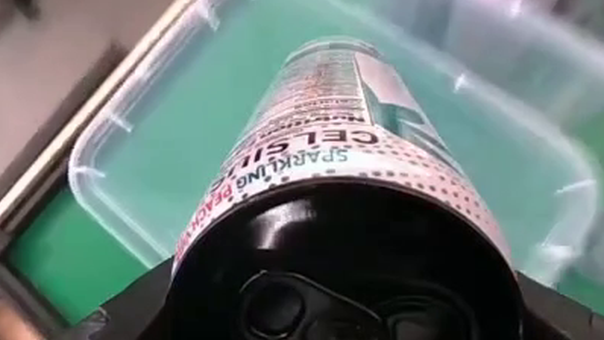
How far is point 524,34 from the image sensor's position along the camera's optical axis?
322mm

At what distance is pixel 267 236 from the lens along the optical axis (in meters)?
0.076

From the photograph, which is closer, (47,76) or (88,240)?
(88,240)

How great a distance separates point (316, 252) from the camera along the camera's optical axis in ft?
0.249

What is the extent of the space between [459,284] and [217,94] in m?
0.407

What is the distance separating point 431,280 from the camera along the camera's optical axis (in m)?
0.075

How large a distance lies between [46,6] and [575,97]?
5.192 ft

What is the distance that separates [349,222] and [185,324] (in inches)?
1.24

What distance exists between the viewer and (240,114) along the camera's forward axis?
452 millimetres

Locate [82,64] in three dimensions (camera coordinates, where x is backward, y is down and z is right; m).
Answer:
(-1.417, -0.308, -0.642)

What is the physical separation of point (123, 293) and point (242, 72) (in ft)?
1.309

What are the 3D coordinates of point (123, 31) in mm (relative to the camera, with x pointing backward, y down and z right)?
(-1442, -410, -528)

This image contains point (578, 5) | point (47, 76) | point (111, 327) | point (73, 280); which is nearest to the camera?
point (111, 327)

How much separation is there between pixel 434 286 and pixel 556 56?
0.959ft

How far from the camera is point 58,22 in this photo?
1.473 meters

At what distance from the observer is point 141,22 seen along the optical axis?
56.96 inches

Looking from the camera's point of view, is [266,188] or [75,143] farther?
[75,143]

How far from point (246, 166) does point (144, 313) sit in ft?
0.097

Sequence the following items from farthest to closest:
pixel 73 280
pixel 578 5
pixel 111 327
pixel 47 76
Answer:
1. pixel 47 76
2. pixel 73 280
3. pixel 578 5
4. pixel 111 327

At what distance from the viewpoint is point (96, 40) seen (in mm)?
1440

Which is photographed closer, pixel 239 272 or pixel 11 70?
pixel 239 272

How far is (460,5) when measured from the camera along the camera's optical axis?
347mm

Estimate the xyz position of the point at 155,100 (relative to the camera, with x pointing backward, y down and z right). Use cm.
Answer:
(-46.2, -6.5, -13.9)
